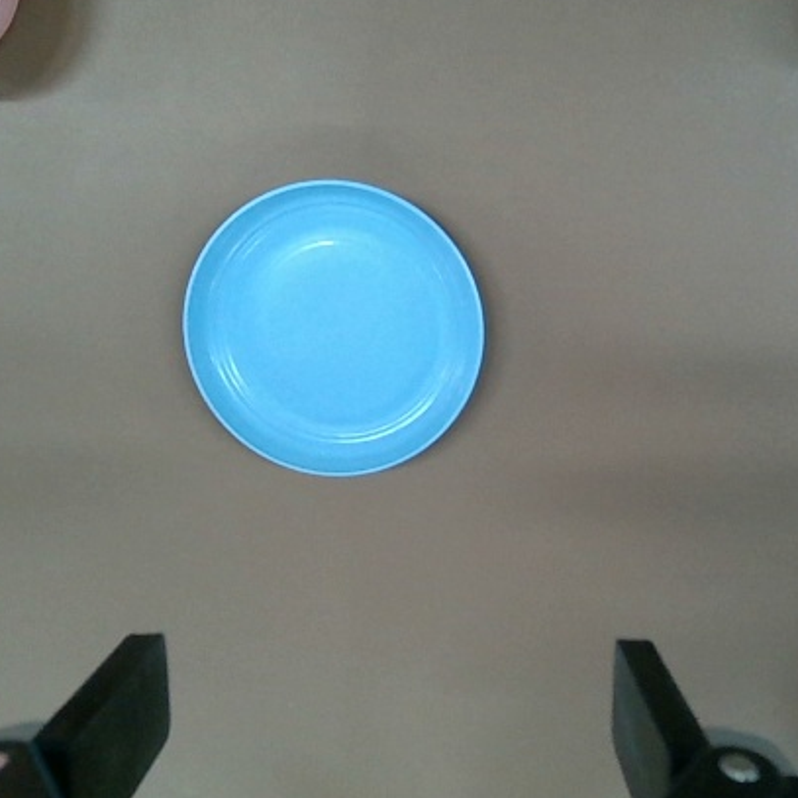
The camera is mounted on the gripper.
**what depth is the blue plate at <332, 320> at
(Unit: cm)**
51.8

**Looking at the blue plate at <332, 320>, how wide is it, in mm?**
199

